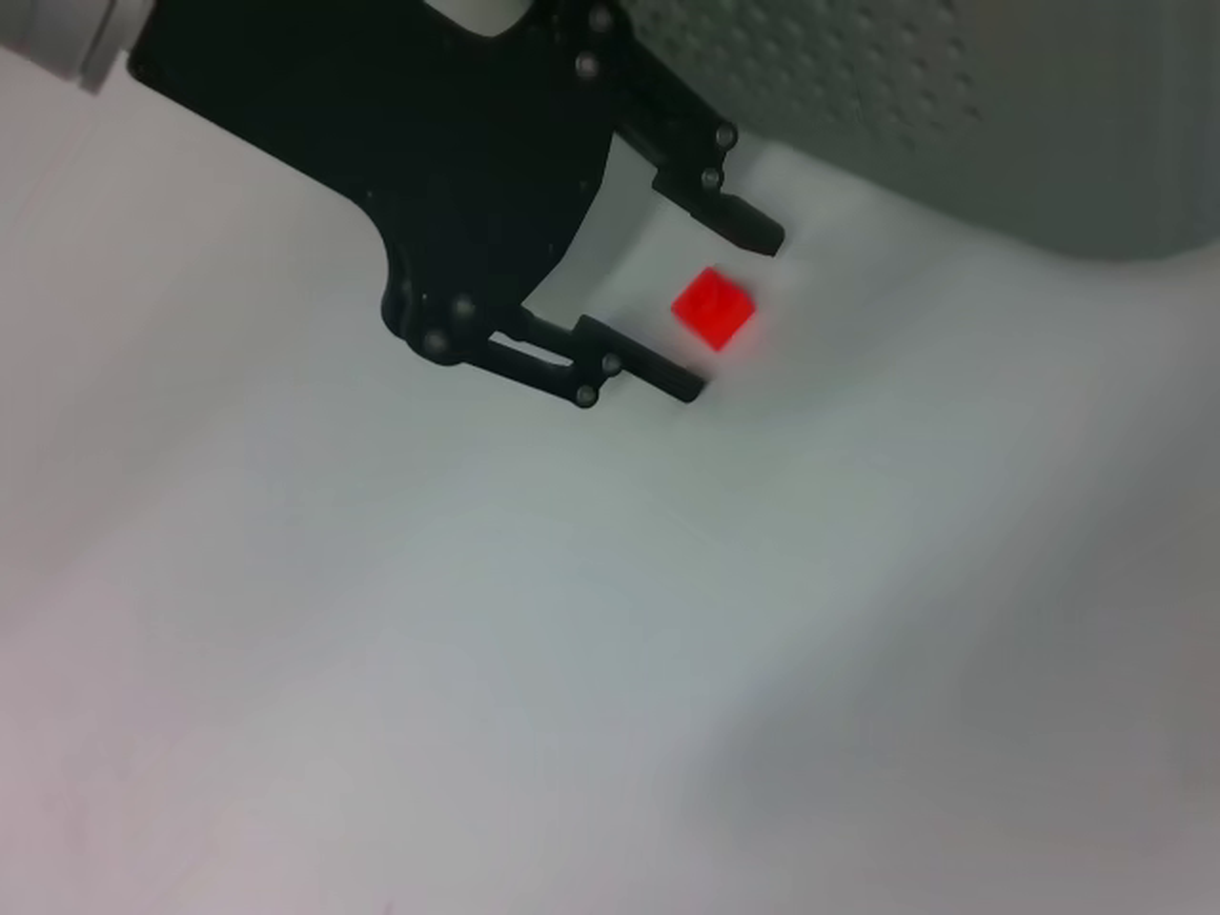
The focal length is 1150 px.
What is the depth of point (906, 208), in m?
0.300
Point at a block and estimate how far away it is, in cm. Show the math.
Pixel: (715, 307)
Endpoints: (689, 285), (741, 330)
Size in the image = sqrt((741 - 689)^2 + (330 - 285)^2) = 69 px
Actual size ≈ 1.8 cm
Distance from the camera = focal length * actual size / size in the image = 1150 * 1.8 / 69 = 30.0 cm
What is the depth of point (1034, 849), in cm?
23.5
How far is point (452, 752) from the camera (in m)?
0.298
